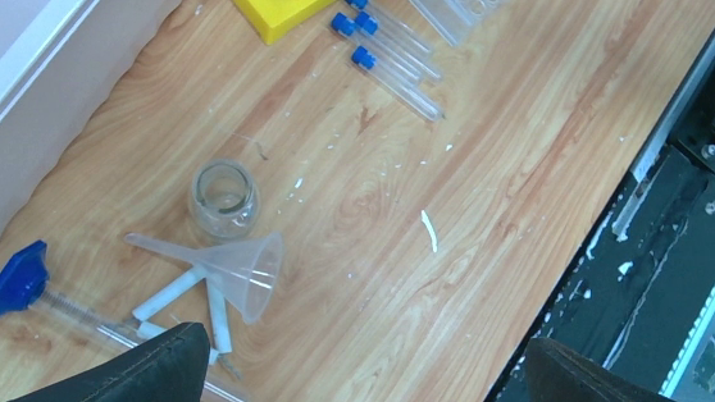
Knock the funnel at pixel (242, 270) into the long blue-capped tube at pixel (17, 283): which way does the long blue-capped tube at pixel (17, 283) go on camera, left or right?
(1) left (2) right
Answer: 1
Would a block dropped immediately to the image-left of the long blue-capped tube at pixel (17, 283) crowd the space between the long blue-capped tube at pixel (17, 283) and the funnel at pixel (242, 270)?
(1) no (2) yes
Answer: 1
